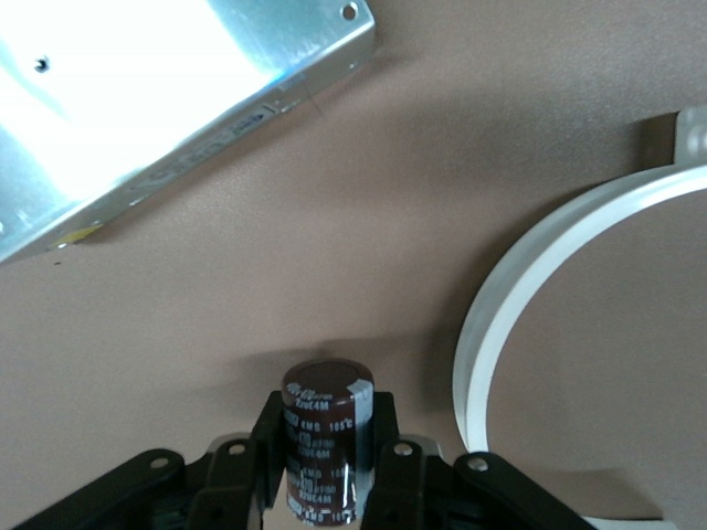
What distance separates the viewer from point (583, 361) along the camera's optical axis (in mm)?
170

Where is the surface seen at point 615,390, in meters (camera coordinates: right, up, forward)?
(0.106, -0.049, 0.173)

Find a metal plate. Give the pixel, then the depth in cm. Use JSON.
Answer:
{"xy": [144, 94], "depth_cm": 11.1}

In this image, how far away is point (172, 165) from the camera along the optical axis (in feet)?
0.426

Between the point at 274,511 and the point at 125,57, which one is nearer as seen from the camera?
the point at 125,57

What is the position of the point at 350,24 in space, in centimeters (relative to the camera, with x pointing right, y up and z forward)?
(-0.2, 6.1, 10.6)

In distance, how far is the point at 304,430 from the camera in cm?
12.9

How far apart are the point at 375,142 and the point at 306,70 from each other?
44 mm

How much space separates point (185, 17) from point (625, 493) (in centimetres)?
24.2

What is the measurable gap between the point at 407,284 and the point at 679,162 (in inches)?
4.08

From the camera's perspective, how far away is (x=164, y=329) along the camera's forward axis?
169mm

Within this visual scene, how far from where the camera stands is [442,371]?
172 millimetres

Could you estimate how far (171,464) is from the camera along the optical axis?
11.0 cm

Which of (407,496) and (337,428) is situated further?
(337,428)

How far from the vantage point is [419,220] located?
0.514ft

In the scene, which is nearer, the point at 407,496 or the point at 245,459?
the point at 407,496

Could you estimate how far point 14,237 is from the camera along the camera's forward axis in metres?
0.121

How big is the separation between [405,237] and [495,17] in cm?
7.9
